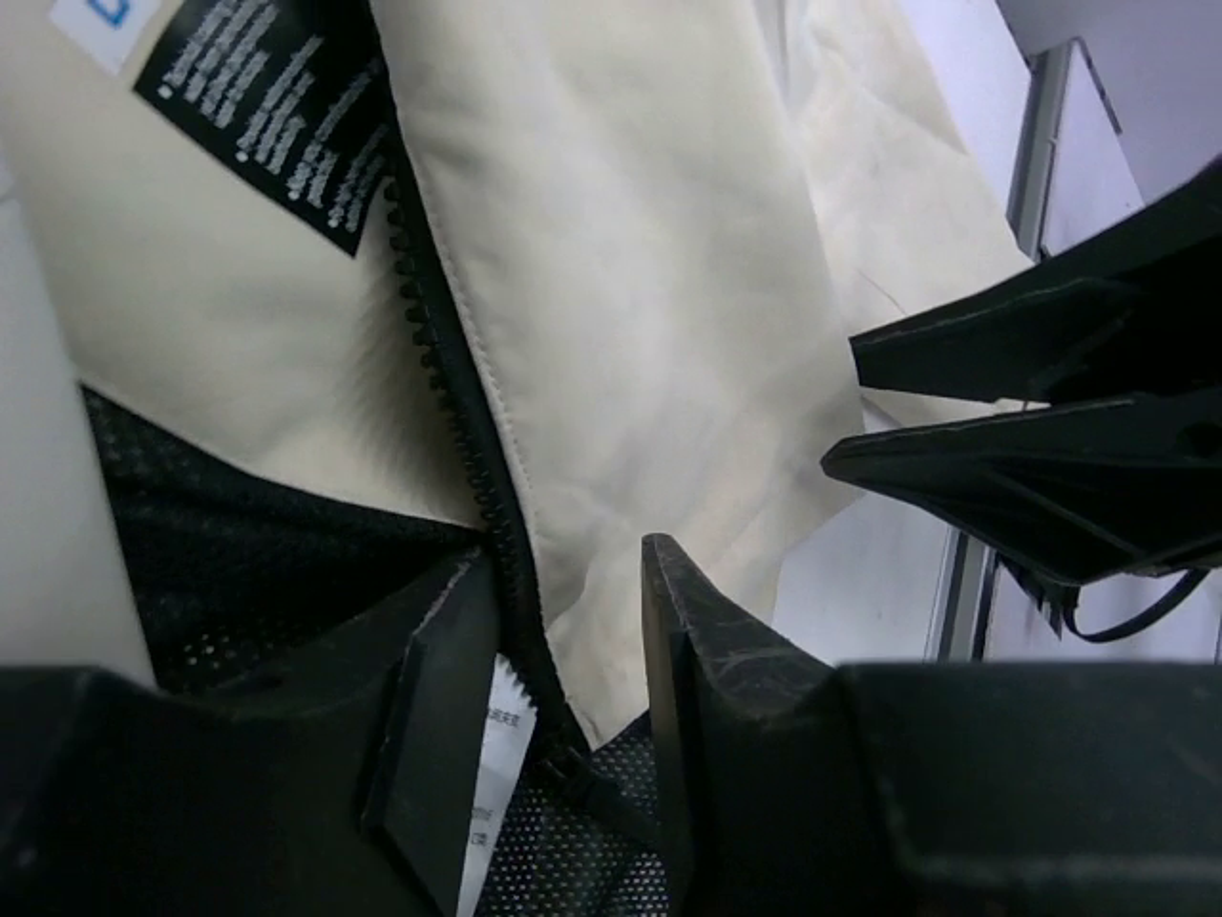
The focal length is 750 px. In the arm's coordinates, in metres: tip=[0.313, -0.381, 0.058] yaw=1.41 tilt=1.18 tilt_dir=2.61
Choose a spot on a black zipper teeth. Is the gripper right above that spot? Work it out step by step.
Black zipper teeth: pixel (447, 362)
Spot straight below the gripper: (569, 550)
Gap right in the image ≈ -0.037 m
Gap up in the image ≈ 0.028 m
Image right, in the arm's axes = (cos(yaw), sin(yaw)) = (cos(1.41), sin(1.41)) = (0.160, 0.987)
Image up, in the arm's axes = (-sin(yaw), cos(yaw)) = (-0.987, 0.160)
Move = gap right × image right + gap up × image up = -0.037 × (0.160, 0.987) + 0.028 × (-0.987, 0.160) = (-0.034, -0.032) m
New position = tip + move = (0.313, -0.381) + (-0.034, -0.032) = (0.279, -0.413) m
Distance to move = √((-0.034)² + (-0.032)²) = 0.047 m
Lined up (within 0.02 m)? 0.047 ≥ 0.02, so no
